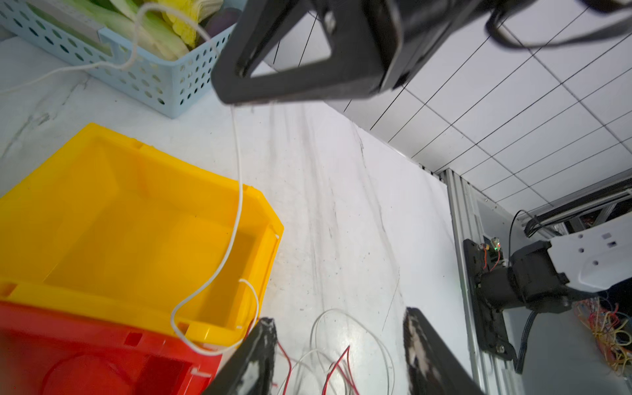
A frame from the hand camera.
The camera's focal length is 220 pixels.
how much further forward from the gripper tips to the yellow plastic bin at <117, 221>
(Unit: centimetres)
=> The yellow plastic bin at <117, 221> is 11.4 cm ahead.
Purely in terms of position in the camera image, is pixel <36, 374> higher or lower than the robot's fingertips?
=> Pixel <36, 374> is lower in the camera image.
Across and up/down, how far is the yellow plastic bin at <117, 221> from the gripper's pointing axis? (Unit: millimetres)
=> The in-plane displacement from the gripper axis to the yellow plastic bin at <117, 221> amounts to 197 mm to the left and 24 mm down.
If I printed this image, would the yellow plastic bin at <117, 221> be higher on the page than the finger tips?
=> Yes.
